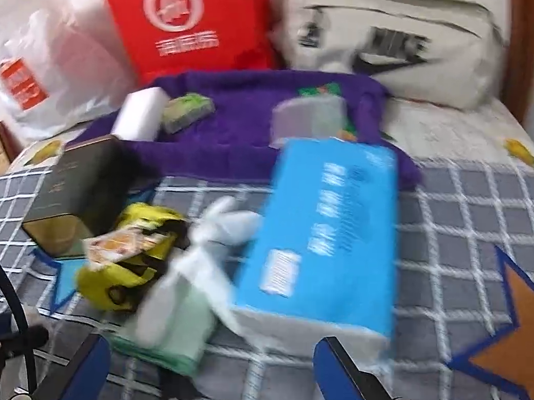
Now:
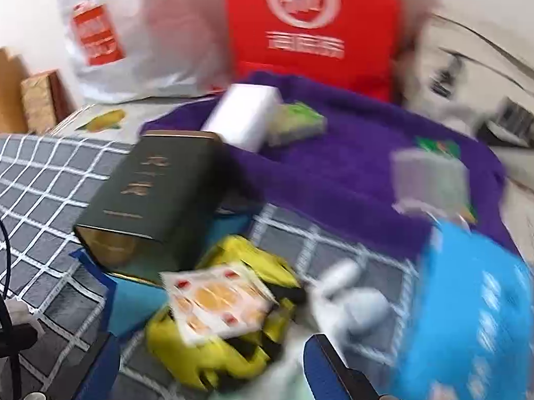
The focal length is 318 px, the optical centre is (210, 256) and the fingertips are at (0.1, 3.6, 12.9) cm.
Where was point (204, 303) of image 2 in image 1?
[107, 247]
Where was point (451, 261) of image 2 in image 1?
[296, 163]
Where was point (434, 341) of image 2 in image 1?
[278, 223]
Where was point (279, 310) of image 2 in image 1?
[161, 239]
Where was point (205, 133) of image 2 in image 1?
[106, 136]
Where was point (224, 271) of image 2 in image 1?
[127, 228]
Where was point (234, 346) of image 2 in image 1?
[126, 267]
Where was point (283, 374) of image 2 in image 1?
[170, 283]
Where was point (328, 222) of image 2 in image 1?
[212, 175]
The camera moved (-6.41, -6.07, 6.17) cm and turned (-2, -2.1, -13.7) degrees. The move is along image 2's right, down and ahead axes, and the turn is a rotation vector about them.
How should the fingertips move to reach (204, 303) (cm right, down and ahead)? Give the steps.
Match in image 1: (107, 247)
Lens distortion: small
With the camera's turn undone = (107, 247) rotated by (2, 2.1, 13.7) degrees = (126, 214)
Disparity in y = 214 - 303 = -89 px
Pixels from centre = 214 - 256 = -42 px
Depth = (focal length * move down - pixels from centre * move ahead) / disparity = (318 * (-6.07) - (-42) * 6.17) / (-89) = (-1930.26 - (-259.14)) / (-89) = -1671.12 / (-89) = 18.8 cm
Right of the camera = (x - centre x) * depth / focal length = (204 - 210) * 18.8 / 318 = -0.4 cm
Down from the camera = (y - centre y) * depth / focal length = (303 - 256) * 18.8 / 318 = 2.8 cm
Offset = (right, down, depth) - fingertips = (-0.4, 2.8, 18.8) - (0.1, 3.6, 12.9) = (-0.5, -0.8, 5.9) cm
Would the fingertips close on that exact spot? no
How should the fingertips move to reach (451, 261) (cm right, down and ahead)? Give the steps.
Match in image 1: (296, 163)
Lens distortion: too large to triangulate
Depth by eye ≈ 15.4 cm
Right of the camera ≈ 14.8 cm
Down from the camera ≈ 0.3 cm
Offset = (right, down, depth) - fingertips = (14.8, 0.3, 15.4) - (0.1, 3.6, 12.9) = (14.7, -3.3, 2.5) cm
Would the fingertips close on that exact spot? no
